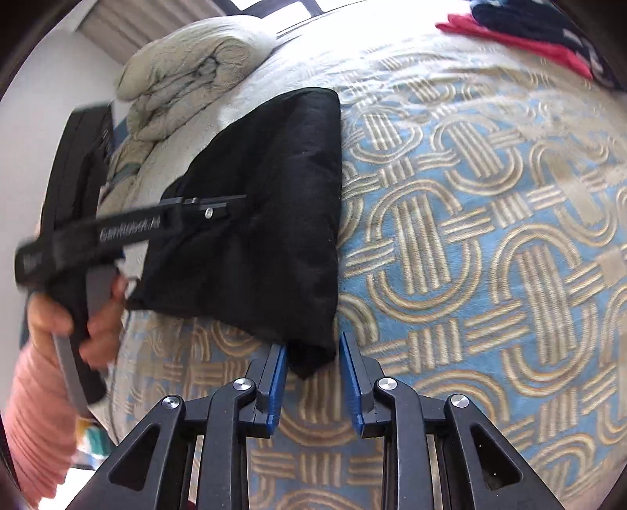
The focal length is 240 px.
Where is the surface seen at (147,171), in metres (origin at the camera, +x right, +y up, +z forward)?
(-0.612, 0.377, 0.671)

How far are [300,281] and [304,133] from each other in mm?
116

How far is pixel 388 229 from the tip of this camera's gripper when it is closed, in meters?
0.075

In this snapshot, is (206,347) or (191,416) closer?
(191,416)

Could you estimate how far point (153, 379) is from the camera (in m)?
0.201

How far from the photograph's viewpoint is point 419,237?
12.4cm

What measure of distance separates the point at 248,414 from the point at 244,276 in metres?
0.089

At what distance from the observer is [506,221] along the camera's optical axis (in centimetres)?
10.0

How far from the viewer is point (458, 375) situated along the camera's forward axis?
8.7 cm

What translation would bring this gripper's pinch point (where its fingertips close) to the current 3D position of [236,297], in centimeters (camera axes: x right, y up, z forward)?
(-4.9, 2.2, 1.3)

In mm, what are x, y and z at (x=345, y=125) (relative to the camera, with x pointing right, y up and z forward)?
(29, 139, 195)

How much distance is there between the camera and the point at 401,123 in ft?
0.543

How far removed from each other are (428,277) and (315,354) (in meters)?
0.069

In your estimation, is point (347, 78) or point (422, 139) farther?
point (347, 78)

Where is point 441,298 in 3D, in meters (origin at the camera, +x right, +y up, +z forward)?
(0.061, -0.012, 0.106)

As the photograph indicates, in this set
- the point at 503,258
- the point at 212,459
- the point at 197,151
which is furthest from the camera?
the point at 197,151

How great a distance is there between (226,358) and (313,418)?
0.259 feet

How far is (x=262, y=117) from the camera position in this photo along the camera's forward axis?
19.2cm

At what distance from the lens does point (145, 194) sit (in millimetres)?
554

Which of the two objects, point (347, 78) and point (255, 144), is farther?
point (347, 78)

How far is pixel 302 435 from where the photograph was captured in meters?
0.110

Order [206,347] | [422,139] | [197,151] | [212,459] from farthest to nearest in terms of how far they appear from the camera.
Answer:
[197,151], [206,347], [422,139], [212,459]

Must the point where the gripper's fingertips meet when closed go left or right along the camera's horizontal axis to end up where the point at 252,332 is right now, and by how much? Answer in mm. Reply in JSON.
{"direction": "left", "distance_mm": 37}

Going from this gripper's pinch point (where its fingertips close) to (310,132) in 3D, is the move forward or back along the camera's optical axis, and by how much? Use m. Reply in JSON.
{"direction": "forward", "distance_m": 0.029}

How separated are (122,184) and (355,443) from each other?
105.7 cm

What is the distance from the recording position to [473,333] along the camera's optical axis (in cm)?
9.1

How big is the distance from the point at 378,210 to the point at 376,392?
0.107m
